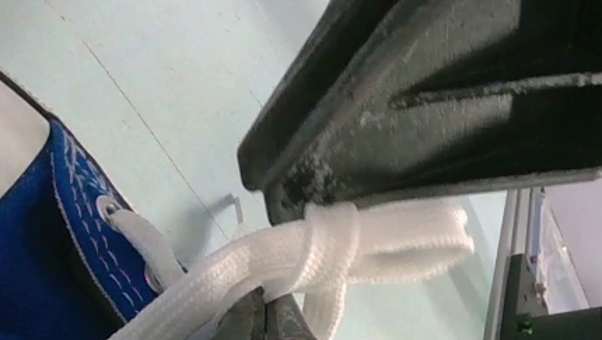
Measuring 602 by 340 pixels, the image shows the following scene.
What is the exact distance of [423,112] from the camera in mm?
134

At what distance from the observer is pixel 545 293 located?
0.538 metres

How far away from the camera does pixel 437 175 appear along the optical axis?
141mm

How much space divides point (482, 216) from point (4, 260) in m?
0.439

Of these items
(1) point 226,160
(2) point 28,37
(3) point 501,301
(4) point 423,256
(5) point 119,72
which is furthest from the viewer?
(3) point 501,301

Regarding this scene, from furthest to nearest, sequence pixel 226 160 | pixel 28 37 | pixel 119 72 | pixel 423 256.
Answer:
1. pixel 226 160
2. pixel 119 72
3. pixel 28 37
4. pixel 423 256

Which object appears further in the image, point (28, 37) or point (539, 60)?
point (28, 37)

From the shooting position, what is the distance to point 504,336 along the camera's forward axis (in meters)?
0.424

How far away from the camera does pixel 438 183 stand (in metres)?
0.139

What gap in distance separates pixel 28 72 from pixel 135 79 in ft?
0.134

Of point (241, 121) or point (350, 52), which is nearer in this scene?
point (350, 52)

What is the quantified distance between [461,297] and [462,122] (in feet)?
0.938

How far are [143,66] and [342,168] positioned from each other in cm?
10.5

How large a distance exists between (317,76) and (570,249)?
68.9 cm

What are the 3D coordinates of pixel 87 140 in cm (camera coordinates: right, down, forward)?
(-6.4, -0.9, 17.8)

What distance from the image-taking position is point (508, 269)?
19.40 inches

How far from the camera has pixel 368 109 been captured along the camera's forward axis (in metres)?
0.129

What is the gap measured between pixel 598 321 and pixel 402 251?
1.112ft

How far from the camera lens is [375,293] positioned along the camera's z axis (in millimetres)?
301

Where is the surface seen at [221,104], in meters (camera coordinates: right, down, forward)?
(-0.031, -0.025, 0.240)

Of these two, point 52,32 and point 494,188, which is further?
point 52,32

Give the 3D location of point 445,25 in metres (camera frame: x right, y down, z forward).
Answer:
(0.029, -0.029, 0.127)

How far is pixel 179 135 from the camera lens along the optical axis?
21.4 cm
